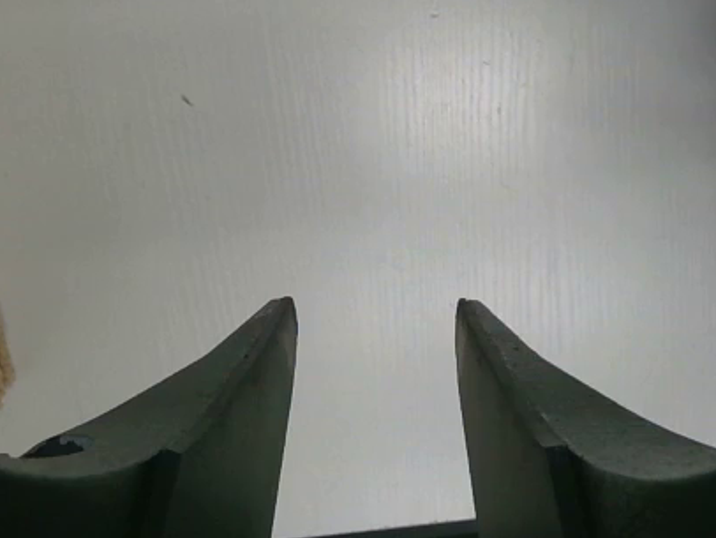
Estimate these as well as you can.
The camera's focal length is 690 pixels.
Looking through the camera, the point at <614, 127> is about 14 in away.
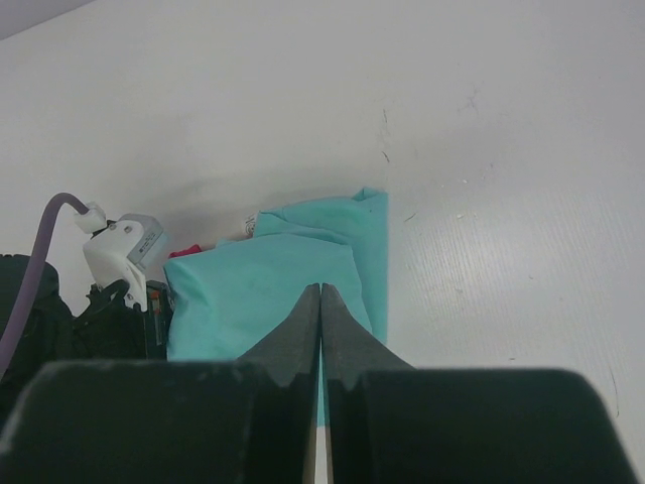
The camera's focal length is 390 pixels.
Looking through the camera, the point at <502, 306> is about 15 in away.
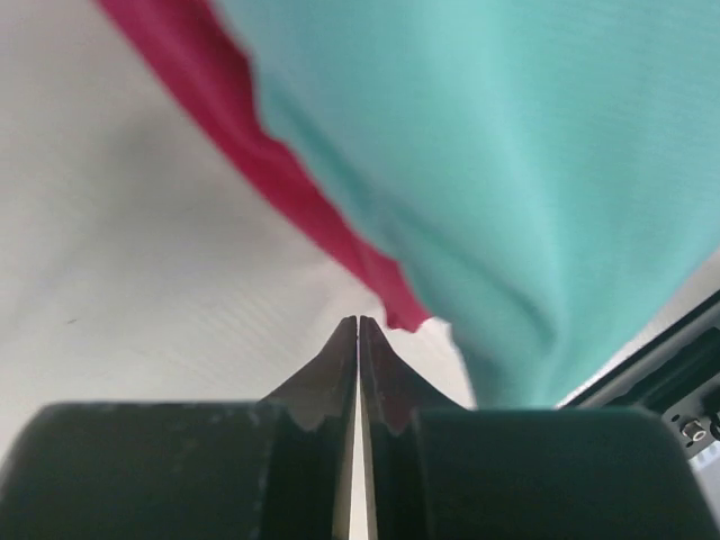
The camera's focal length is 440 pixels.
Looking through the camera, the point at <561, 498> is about 1 in away.
